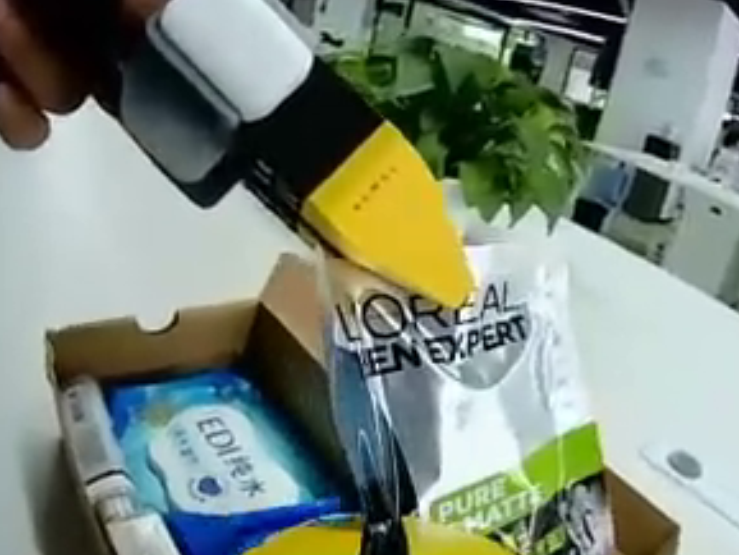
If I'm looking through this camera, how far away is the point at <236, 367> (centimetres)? 38.1
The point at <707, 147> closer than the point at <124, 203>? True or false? False
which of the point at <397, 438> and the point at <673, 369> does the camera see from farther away point at <673, 369>
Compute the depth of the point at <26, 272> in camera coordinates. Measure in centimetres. 49.3
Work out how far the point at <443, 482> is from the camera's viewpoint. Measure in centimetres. 11.8
